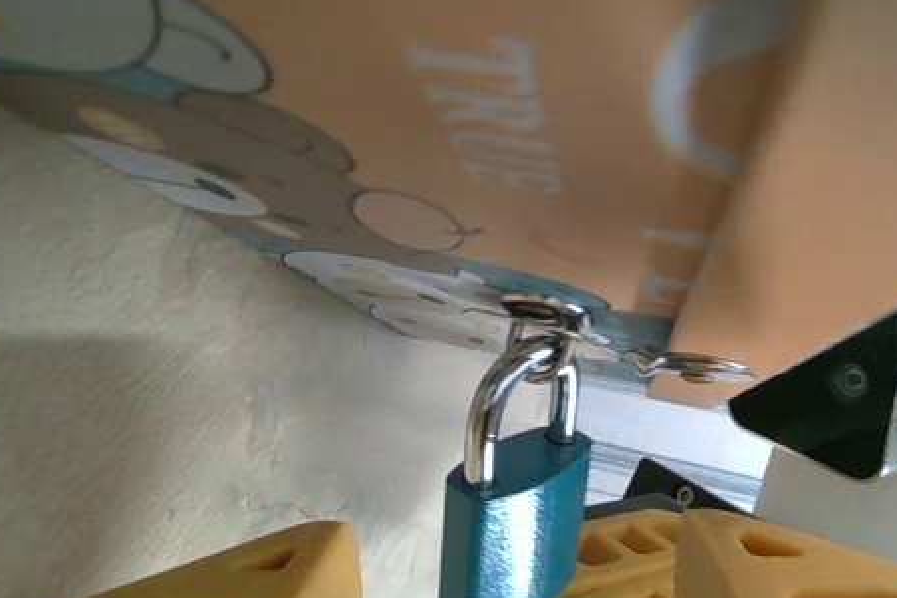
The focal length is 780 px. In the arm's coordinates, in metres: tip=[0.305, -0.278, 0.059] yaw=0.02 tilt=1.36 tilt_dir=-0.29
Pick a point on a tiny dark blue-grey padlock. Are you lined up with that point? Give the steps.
Tiny dark blue-grey padlock: pixel (518, 487)
Going straight down, the gripper lands at: (181, 475)
Gap right in the picture ≈ 0.009 m
Gap up in the picture ≈ -0.002 m
Picture right, in the arm's axes = (cos(yaw), sin(yaw)) = (cos(0.02), sin(0.02)) = (1.000, 0.020)
Picture up, in the arm's axes = (-sin(yaw), cos(yaw)) = (-0.020, 1.000)
Move = gap right * picture right + gap up * picture up = 0.009 * (1.000, 0.020) + (-0.002) * (-0.020, 1.000) = (0.009, -0.002) m
Goal = tip + move = (0.305, -0.278) + (0.009, -0.002) = (0.314, -0.280) m
Length of the move = sqrt(0.009^2 + (-0.002)^2) = 0.009 m
Lined up (within 0.02 m)? 0.009 < 0.02, so yes
